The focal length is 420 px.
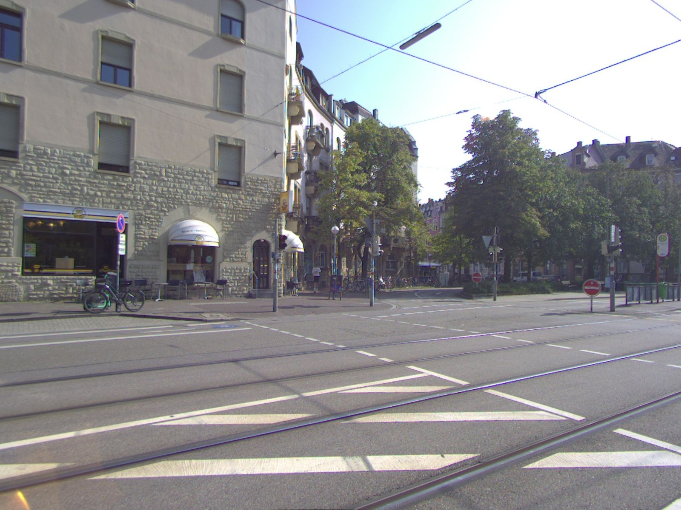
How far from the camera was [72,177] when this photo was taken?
16.0 m

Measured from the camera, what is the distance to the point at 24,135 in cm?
1510

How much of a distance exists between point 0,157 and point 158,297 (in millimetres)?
7408

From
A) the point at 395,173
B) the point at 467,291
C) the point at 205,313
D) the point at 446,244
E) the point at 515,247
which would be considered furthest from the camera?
the point at 446,244

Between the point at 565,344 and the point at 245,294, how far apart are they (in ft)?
47.6

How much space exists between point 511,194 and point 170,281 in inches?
902

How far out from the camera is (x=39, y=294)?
50.0ft

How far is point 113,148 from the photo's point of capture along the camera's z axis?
17.1 m

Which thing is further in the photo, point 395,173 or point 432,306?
point 395,173

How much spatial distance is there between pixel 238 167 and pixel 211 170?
1.41 m

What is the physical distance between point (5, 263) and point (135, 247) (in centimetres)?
447

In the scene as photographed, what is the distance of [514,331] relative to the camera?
34.0 feet

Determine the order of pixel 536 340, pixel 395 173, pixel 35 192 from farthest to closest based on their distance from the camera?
pixel 395 173 → pixel 35 192 → pixel 536 340

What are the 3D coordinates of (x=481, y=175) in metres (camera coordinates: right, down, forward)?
(10.36, -5.65, 31.59)

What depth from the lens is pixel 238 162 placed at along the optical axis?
2027 centimetres

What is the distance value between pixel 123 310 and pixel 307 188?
833 inches

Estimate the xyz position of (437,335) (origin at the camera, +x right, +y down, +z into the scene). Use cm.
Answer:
(213, 172, 938)

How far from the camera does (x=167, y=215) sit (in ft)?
59.4

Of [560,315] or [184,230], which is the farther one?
[184,230]

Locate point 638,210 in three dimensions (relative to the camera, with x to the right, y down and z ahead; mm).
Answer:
(29000, -4144, 42409)

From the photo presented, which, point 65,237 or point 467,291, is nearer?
point 65,237

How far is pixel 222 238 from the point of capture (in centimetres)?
1954

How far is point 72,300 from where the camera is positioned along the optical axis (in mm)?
15188
